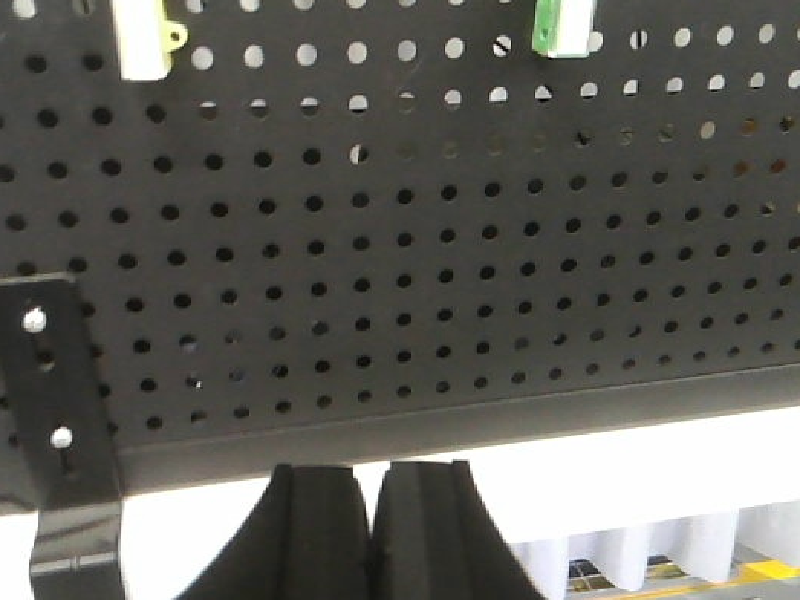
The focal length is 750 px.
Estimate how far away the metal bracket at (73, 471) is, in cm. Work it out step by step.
Physical size ≈ 3.0 cm
Opposite edges: (33, 479), (117, 464)
Size in pixels = √((117 − 33)² + (479 − 464)²) = 85 px
Distance from the camera = focal length × physical size / size in pixels = 750 × 3.0 / 85 = 26.5 cm
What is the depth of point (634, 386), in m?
0.325
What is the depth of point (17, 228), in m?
0.247
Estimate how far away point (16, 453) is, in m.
0.280
